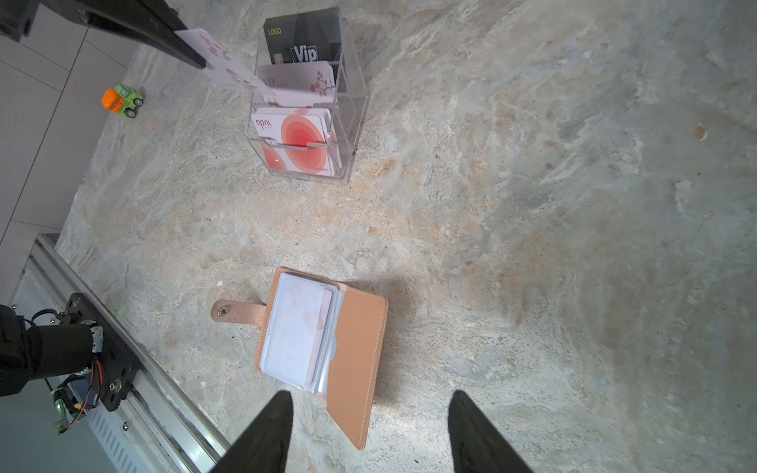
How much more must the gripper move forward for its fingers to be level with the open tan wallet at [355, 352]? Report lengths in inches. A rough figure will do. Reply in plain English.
4 inches or so.
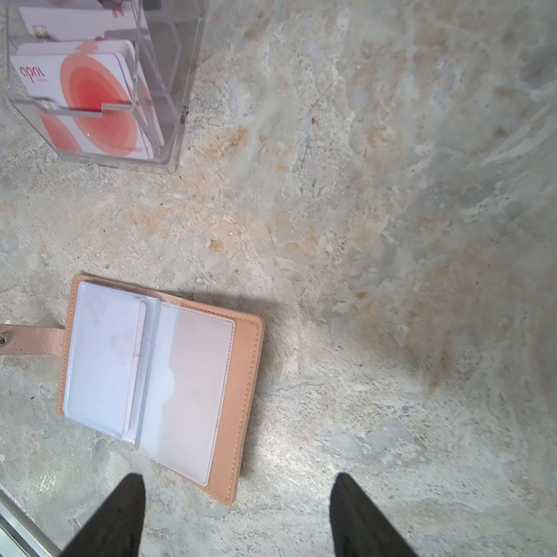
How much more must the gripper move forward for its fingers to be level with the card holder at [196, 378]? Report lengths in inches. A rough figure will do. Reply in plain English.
4 inches or so.
